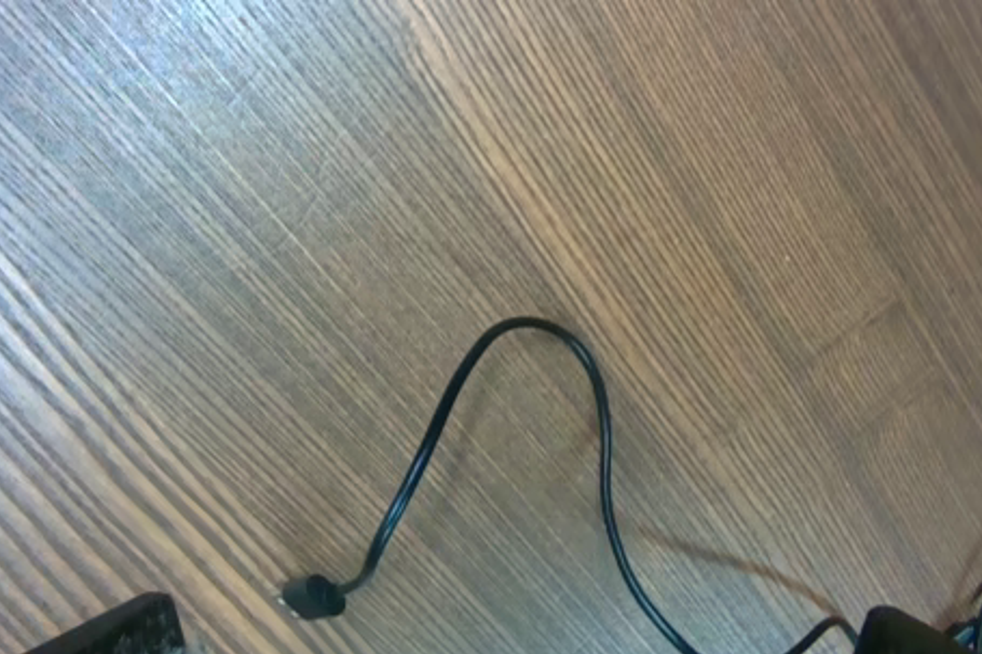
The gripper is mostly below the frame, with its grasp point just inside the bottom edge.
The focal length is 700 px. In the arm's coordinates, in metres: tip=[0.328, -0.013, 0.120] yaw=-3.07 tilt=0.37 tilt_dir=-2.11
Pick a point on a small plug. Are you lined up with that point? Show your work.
Small plug: pixel (314, 596)
Going straight down, the gripper lands at: (433, 433)
Gap right in the picture ≈ -0.039 m
Gap up in the picture ≈ -0.051 m
Picture right, in the arm's axes = (cos(yaw), sin(yaw)) = (cos(-3.07), sin(-3.07)) = (-0.997, -0.072)
Picture up, in the arm's axes = (-sin(yaw), cos(yaw)) = (0.072, -0.997)
Move = gap right × picture right + gap up × picture up = -0.039 × (-0.997, -0.072) + (-0.051) × (0.072, -0.997) = (0.035, 0.054) m
New position = tip + move = (0.328, -0.013) + (0.035, 0.054) = (0.363, 0.041) m
Distance to move = √(0.035² + 0.054²) = 0.064 m
Lined up (within 0.02 m)? 0.064 ≥ 0.02, so no
